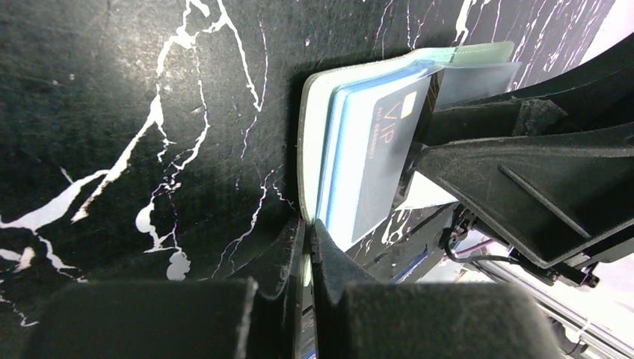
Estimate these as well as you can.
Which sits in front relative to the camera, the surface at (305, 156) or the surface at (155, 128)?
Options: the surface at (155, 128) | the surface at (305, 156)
the surface at (155, 128)
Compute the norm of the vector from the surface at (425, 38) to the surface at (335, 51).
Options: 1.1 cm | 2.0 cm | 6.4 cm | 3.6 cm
6.4 cm
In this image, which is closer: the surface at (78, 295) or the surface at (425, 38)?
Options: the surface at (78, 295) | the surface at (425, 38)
the surface at (78, 295)
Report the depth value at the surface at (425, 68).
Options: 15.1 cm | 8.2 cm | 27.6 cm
15.1 cm
